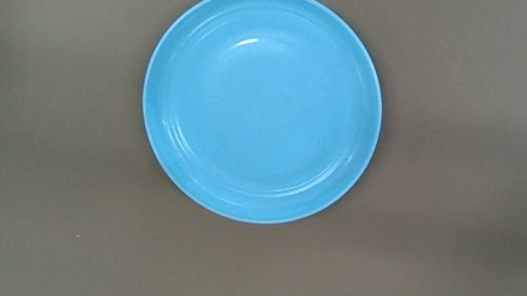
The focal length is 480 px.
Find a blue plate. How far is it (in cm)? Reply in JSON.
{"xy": [262, 90], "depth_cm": 41.1}
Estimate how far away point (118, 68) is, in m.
0.415
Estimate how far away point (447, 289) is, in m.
0.462
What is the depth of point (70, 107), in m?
0.426
